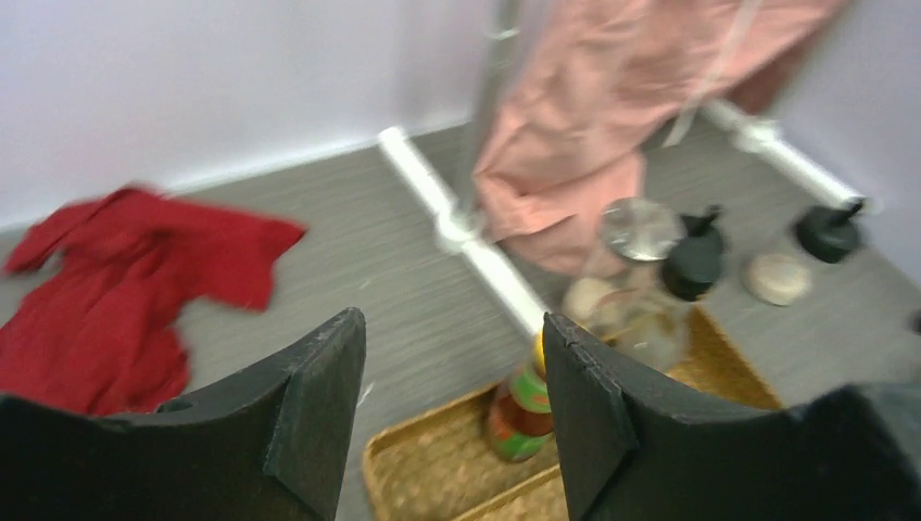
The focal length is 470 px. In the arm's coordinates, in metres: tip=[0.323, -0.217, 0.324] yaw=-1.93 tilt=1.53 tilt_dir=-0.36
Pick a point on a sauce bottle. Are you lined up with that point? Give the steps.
Sauce bottle: pixel (519, 420)
Going straight down, the gripper lands at: (424, 509)
Error right in the picture: about 0.064 m
Error up in the picture: about 0.041 m
Picture right, in the arm's axes = (cos(yaw), sin(yaw)) = (cos(-1.93), sin(-1.93)) = (-0.352, -0.936)
Picture up, in the arm's axes = (-sin(yaw), cos(yaw)) = (0.936, -0.352)
Move = error right * picture right + error up * picture up = 0.064 * (-0.352, -0.936) + 0.041 * (0.936, -0.352) = (0.016, -0.074) m
Goal = tip + move = (0.323, -0.217) + (0.016, -0.074) = (0.339, -0.291) m
Distance to move = sqrt(0.016^2 + (-0.074)^2) = 0.076 m
Lined up (within 0.02 m)? 0.076 >= 0.02, so no
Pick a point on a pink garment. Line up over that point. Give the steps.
Pink garment: pixel (628, 51)
Going straight down, the gripper lands at: (424, 509)
Error right in the picture: about 0.139 m
Error up in the picture: about 0.281 m
Picture right, in the arm's axes = (cos(yaw), sin(yaw)) = (cos(-1.93), sin(-1.93)) = (-0.352, -0.936)
Picture up, in the arm's axes = (-sin(yaw), cos(yaw)) = (0.936, -0.352)
Move = error right * picture right + error up * picture up = 0.139 * (-0.352, -0.936) + 0.281 * (0.936, -0.352) = (0.214, -0.229) m
Goal = tip + move = (0.323, -0.217) + (0.214, -0.229) = (0.537, -0.446) m
Distance to move = sqrt(0.214^2 + (-0.229)^2) = 0.313 m
Lined up already (within 0.02 m)? 0.313 >= 0.02, so no
